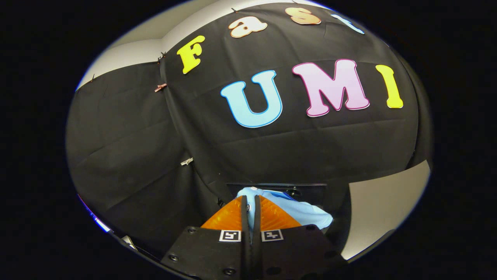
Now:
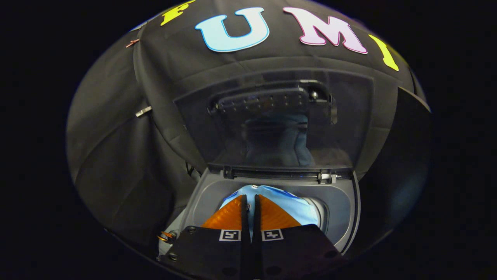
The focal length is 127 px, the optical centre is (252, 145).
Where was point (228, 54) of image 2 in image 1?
[252, 129]
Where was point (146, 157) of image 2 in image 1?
[188, 195]
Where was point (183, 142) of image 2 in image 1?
[218, 186]
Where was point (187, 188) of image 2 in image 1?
hidden
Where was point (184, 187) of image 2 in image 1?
hidden
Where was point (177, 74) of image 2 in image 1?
[214, 138]
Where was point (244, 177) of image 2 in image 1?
hidden
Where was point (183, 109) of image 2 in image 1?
[231, 188]
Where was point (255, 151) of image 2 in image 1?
hidden
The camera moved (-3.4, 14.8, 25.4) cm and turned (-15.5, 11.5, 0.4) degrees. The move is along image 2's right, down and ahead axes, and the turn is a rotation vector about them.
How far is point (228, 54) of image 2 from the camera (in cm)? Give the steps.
Match in image 1: (252, 129)
Lens distortion: too large to triangulate
Depth by eye ≈ 39.1 cm
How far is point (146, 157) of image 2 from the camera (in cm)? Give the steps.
Match in image 1: (188, 195)
Lens distortion: too large to triangulate
Depth by eye ≈ 58.0 cm
